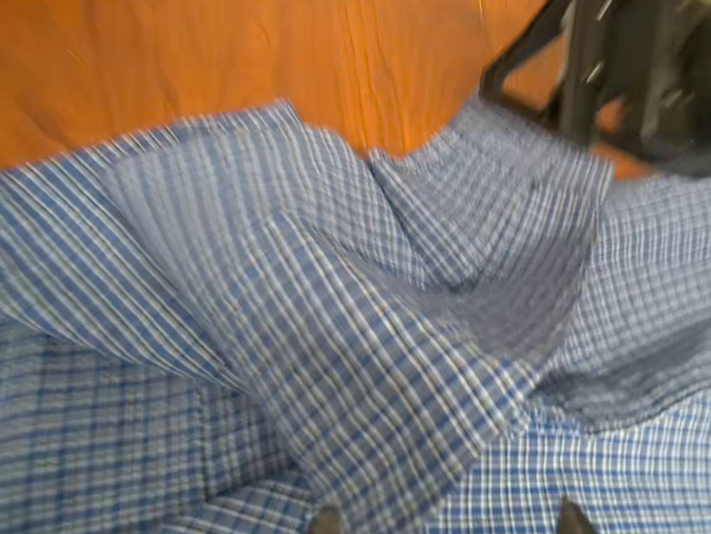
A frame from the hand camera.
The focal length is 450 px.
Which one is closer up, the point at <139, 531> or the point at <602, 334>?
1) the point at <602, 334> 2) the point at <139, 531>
2)

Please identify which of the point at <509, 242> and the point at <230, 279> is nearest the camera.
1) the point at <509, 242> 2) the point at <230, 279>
2)

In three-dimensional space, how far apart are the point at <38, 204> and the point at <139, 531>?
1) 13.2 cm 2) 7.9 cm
1)

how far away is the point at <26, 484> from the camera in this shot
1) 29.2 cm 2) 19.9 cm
2)

